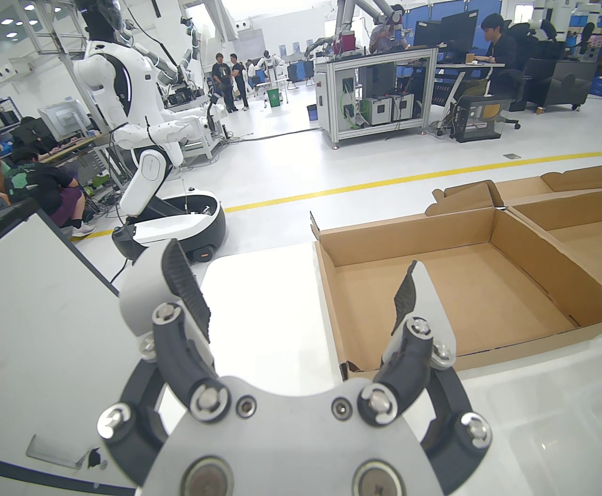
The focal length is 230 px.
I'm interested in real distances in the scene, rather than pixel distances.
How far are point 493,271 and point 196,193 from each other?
5.775 feet

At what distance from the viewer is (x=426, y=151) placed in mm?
2407

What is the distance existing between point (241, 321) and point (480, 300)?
0.361 metres

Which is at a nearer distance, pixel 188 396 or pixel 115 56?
pixel 188 396

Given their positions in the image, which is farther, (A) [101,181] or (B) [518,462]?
(A) [101,181]

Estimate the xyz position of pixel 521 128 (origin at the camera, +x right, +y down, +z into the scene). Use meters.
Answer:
(2.797, -1.506, 2.508)

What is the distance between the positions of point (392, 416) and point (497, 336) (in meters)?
0.321

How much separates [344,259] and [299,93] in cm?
687.7

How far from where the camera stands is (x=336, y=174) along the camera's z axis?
7.665 ft

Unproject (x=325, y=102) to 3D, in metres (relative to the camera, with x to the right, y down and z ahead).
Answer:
(0.401, -1.868, 2.764)

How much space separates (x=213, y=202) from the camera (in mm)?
1681

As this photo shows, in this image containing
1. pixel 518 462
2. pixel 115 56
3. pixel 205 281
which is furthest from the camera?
pixel 115 56

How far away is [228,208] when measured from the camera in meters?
2.176

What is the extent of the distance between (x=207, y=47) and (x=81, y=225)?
4.736 meters

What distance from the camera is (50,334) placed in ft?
1.244

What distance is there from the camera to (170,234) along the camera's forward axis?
4.480ft

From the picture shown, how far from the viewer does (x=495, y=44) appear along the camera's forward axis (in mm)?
2220

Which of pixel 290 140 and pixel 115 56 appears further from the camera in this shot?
pixel 290 140

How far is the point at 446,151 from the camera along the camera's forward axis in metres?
2.340

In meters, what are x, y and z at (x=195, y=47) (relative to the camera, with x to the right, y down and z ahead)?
(-1.640, -3.394, 3.531)

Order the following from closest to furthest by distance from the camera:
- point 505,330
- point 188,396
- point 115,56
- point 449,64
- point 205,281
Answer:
point 188,396, point 505,330, point 205,281, point 115,56, point 449,64

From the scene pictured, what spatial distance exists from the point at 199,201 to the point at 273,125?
3.406m

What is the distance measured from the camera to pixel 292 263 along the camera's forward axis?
453mm
